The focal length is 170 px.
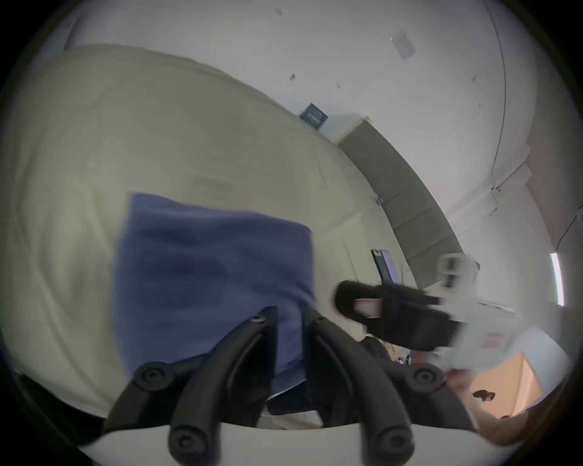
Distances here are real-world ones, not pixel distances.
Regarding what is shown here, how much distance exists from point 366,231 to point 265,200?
42.8 centimetres

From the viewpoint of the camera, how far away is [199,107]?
0.29 metres

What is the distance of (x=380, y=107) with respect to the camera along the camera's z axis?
3.255 feet

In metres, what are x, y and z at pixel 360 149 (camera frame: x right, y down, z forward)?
(0.460, -0.569, 1.013)

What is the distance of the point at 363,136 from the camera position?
1.01 m

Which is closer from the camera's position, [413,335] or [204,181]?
[413,335]

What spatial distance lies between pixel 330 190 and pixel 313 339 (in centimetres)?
50.5

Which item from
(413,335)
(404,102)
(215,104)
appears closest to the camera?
(413,335)

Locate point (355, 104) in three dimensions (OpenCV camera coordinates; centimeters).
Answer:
(45.9, -93.7, 96.8)

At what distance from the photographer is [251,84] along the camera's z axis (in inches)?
29.18

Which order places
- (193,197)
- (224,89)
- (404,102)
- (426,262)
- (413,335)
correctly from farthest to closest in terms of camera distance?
(404,102) → (426,262) → (224,89) → (193,197) → (413,335)

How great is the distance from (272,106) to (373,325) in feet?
2.88

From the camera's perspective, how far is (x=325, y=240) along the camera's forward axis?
0.37 meters

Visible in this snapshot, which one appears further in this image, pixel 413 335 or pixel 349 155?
pixel 349 155

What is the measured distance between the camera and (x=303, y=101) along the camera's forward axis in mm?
913

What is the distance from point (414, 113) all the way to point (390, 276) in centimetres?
150.0

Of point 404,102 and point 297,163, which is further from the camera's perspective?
point 404,102

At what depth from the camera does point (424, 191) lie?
69.1 centimetres

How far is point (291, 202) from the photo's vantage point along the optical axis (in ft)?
1.15

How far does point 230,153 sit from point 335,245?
301 mm

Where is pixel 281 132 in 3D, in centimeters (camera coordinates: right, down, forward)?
(-3.3, -34.2, 52.0)

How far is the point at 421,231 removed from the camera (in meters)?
0.68

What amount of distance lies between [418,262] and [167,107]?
1.03 m
